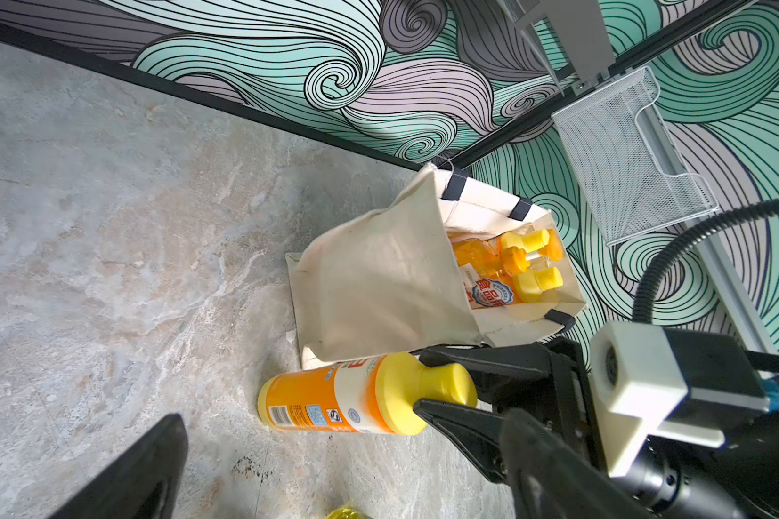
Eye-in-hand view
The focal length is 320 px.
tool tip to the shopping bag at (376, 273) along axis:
0.21 meters
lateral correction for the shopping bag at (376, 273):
right
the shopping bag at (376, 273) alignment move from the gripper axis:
right 0.03 meters, down 0.08 meters
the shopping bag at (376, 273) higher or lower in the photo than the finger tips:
higher
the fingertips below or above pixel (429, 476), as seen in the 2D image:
above
